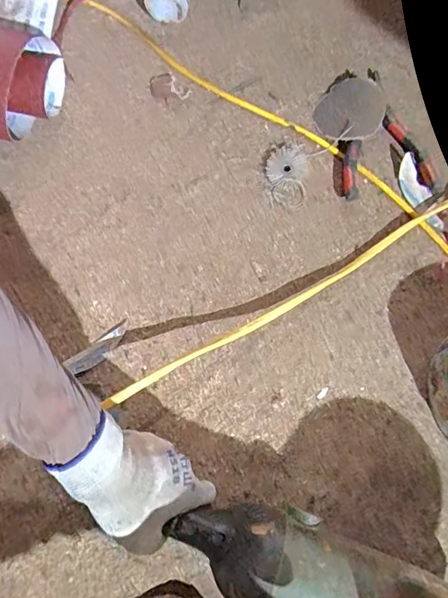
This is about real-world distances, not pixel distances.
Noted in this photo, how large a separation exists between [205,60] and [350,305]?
0.357 m

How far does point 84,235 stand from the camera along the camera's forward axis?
51.4 cm

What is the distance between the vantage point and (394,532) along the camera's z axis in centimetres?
44.9

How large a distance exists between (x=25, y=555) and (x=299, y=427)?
289 millimetres

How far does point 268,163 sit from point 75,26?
311 mm

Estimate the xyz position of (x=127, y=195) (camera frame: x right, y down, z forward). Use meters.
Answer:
(-0.110, -0.118, 0.530)

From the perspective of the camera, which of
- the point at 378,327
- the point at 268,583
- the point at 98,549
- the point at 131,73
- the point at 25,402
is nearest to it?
the point at 25,402

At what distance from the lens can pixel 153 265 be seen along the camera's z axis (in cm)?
50.9

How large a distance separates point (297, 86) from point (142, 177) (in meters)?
0.226

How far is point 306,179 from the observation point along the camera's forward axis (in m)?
0.537

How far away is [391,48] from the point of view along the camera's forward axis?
0.598 metres

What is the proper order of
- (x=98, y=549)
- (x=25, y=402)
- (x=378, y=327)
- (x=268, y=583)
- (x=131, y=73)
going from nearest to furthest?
(x=25, y=402)
(x=268, y=583)
(x=98, y=549)
(x=378, y=327)
(x=131, y=73)

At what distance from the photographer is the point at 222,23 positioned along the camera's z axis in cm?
60.1

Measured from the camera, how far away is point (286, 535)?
0.384 meters

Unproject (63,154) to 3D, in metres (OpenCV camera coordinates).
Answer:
(-0.186, -0.167, 0.537)

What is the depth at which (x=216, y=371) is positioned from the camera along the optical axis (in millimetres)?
481

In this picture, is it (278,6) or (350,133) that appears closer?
(350,133)

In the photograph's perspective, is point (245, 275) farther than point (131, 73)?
No

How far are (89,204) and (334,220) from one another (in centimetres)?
27.9

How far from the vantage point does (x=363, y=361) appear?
0.490 meters

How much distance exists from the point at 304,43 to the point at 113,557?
2.081ft

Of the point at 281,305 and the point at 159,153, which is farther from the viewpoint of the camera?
the point at 159,153

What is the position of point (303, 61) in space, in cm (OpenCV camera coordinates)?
(10.1, -30.2, 59.1)
